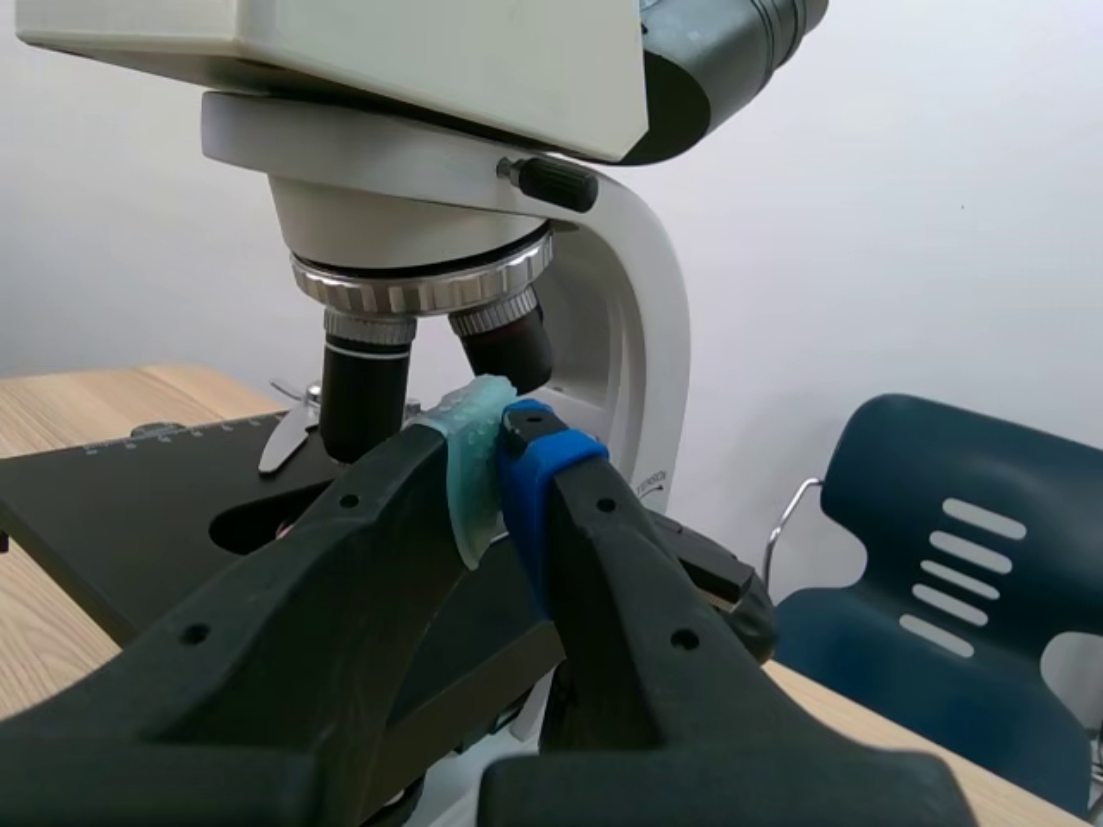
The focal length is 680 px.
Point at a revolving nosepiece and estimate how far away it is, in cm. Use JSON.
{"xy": [423, 278], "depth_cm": 15.2}
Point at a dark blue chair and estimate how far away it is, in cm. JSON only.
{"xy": [931, 552], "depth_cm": 99.3}
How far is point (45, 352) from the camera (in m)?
1.18
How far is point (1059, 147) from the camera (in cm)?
91.8
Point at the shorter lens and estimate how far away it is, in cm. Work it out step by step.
Pixel: (509, 336)
Edge pixels: (470, 361), (545, 334)
Size in pixels = sqrt((545 - 470)^2 + (361 - 334)^2) = 80 px
Real size: about 2.1 cm
Depth = focal length * real size / size in pixels = 680 * 2.1 / 80 = 17.9 cm
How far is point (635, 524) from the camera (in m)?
0.09
